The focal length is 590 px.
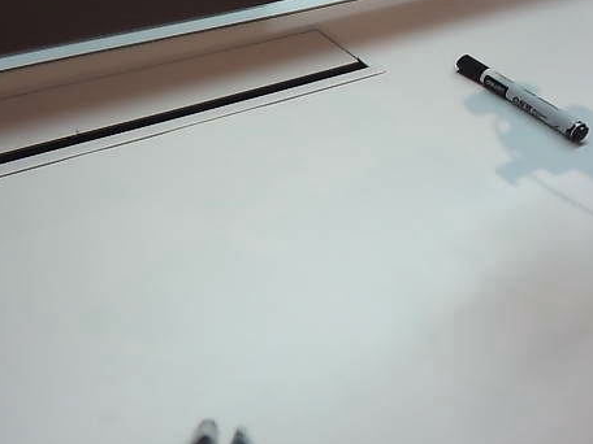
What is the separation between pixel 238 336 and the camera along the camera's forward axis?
13.47 inches

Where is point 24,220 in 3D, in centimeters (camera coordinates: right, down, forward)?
(-18.6, -0.1, 39.9)

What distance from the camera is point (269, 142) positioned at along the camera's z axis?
489mm

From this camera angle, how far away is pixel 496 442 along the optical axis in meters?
0.31

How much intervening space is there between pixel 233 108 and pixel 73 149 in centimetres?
14.2

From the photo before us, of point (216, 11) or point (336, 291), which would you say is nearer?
point (336, 291)

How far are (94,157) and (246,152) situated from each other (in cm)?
11.9

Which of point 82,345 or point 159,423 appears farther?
point 82,345

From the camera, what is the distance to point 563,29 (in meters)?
0.69

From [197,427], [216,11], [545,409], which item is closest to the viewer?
[197,427]

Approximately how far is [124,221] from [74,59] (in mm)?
244

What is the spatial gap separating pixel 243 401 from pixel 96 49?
0.41 meters

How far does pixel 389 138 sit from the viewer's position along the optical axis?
504mm

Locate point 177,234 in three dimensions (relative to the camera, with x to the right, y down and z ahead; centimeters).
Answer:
(-8.1, 0.8, 40.1)

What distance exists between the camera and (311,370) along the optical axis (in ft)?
1.08

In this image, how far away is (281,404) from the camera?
0.31 m

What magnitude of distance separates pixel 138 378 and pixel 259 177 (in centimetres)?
19.0

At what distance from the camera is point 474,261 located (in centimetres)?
40.3

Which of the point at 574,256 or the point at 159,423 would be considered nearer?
the point at 159,423

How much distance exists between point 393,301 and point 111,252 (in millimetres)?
185

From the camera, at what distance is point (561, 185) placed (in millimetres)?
472

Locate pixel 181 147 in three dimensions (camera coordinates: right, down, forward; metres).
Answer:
(-0.093, -0.060, 0.474)

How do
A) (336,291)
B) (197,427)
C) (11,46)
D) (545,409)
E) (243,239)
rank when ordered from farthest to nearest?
(11,46) → (243,239) → (336,291) → (545,409) → (197,427)
